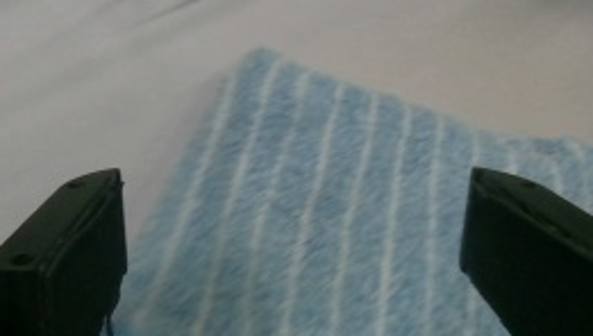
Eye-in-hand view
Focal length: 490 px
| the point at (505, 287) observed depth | 92 mm |
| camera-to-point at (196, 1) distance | 245 mm |
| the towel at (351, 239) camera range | 186 mm |
